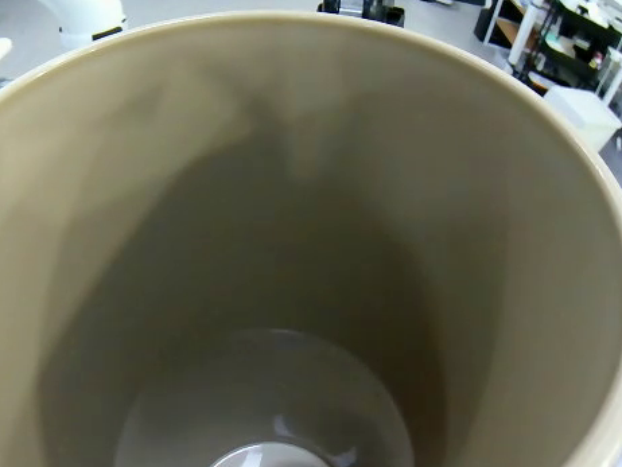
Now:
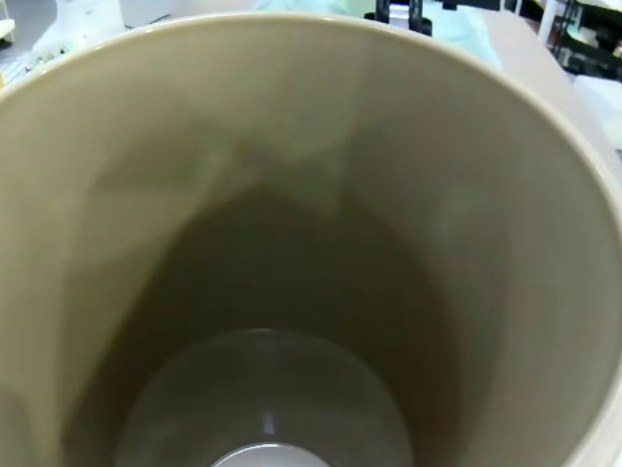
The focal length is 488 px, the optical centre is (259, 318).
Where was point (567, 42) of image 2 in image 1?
[544, 49]
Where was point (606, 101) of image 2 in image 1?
[577, 113]
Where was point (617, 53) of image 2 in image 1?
[593, 64]
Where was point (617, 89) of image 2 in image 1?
[589, 101]
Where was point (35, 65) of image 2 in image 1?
hidden
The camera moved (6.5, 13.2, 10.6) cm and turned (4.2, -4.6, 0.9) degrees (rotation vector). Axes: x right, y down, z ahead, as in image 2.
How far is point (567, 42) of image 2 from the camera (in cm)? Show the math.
In image 1: (544, 49)
Lens distortion: too large to triangulate
Estimated depth ≈ 199.3 cm
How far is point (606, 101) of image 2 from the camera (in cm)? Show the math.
In image 1: (577, 113)
Lens distortion: too large to triangulate
Estimated depth ≈ 172.2 cm
